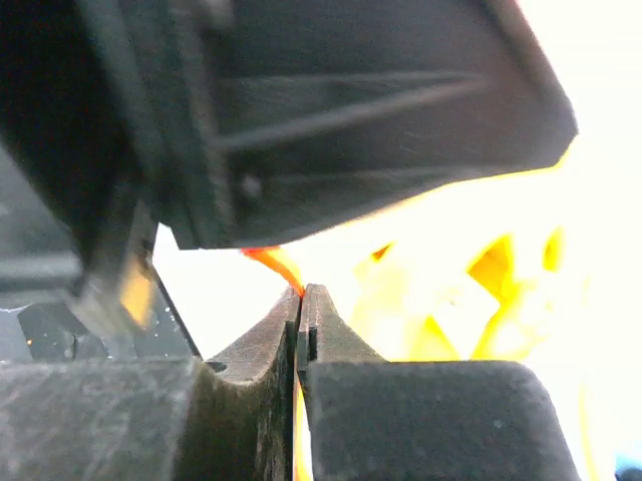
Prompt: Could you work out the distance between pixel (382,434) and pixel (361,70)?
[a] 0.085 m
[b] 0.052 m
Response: [b] 0.052 m

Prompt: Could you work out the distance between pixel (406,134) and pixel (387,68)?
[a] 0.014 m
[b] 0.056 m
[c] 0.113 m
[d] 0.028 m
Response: [a] 0.014 m

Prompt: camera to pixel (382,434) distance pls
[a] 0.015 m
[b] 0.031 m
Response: [b] 0.031 m

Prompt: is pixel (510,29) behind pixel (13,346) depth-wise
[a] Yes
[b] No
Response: [b] No

